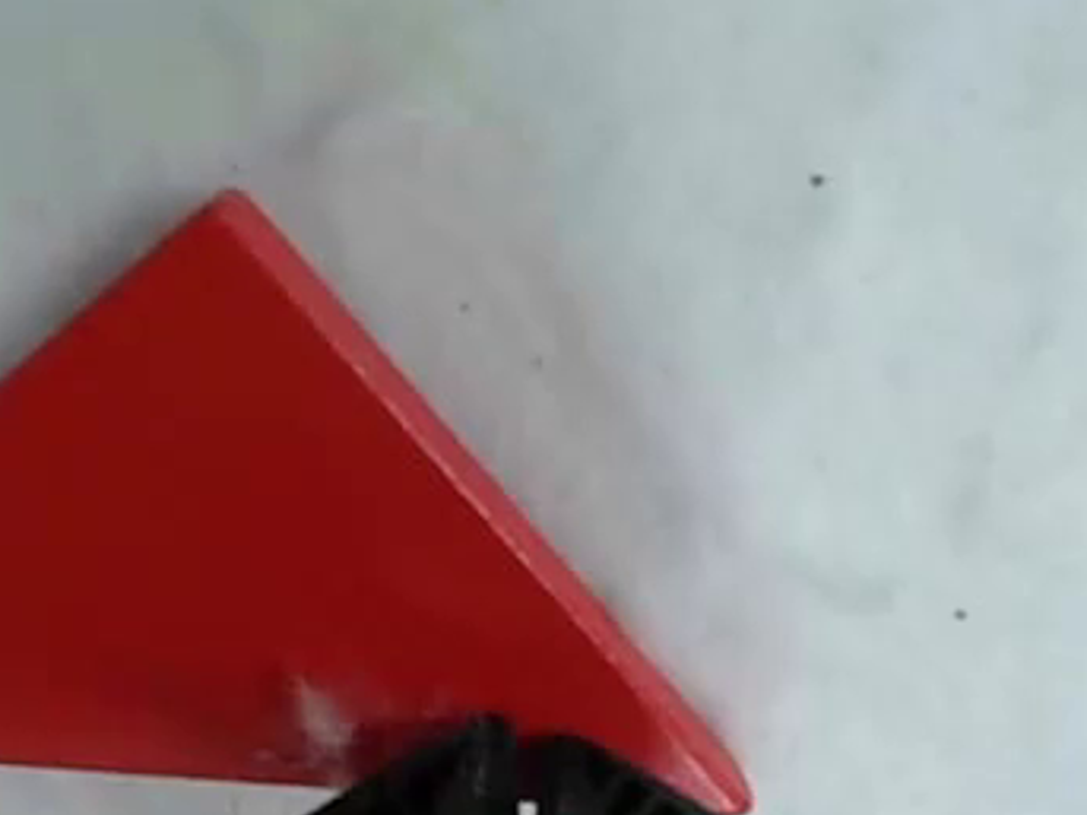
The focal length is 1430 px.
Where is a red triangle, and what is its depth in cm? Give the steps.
Location: (179, 550)
Edge pixels: (184, 774), (227, 195)
Apparent size = √((227 - 184)² + (774 - 195)²) = 581 px
Actual size ≈ 4.8 cm
Distance from the camera = focal length · actual size / apparent size = 1430 · 4.8 / 581 = 11.8 cm
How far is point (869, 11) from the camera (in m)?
0.11
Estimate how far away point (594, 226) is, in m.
0.12
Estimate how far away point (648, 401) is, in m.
0.12
